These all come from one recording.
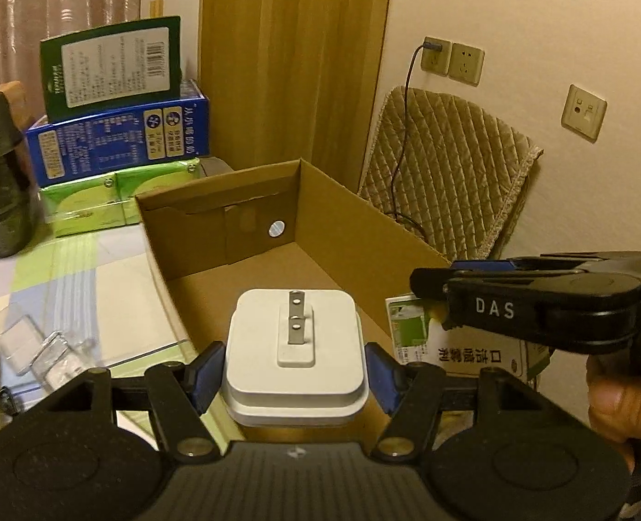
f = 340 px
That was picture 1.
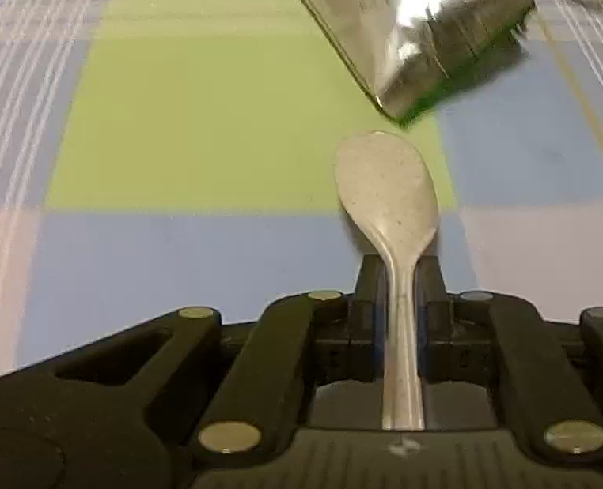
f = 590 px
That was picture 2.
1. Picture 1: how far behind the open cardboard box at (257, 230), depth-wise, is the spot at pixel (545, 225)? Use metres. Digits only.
0.177
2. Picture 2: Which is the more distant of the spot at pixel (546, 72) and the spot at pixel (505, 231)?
spot at pixel (546, 72)
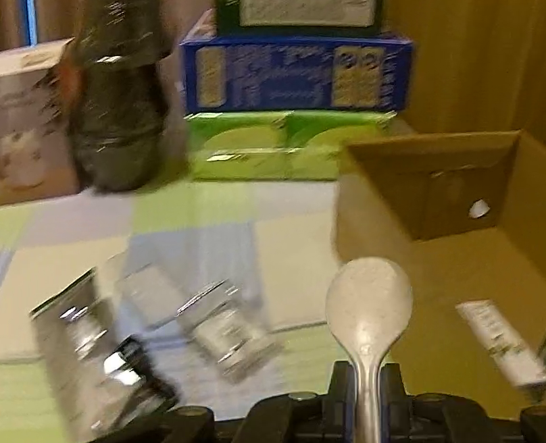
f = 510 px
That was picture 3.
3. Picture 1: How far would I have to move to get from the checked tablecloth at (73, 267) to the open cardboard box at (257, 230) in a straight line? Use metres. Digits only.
0.276
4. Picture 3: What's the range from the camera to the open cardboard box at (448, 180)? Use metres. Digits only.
0.508
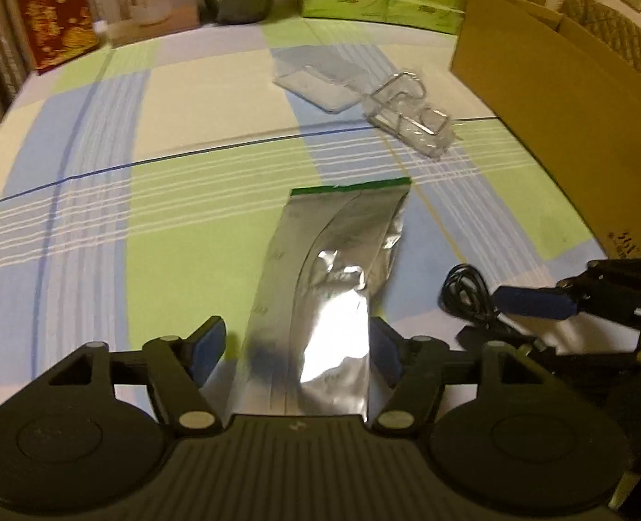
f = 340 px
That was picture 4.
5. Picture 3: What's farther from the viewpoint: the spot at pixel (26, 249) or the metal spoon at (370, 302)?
spot at pixel (26, 249)
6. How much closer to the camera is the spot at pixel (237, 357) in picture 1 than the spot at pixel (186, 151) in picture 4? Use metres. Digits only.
0.120
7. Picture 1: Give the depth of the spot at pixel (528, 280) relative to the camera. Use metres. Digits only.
0.128
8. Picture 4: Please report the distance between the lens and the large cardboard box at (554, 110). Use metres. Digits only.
0.248
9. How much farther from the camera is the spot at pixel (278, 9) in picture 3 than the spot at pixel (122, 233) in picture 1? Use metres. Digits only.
0.082
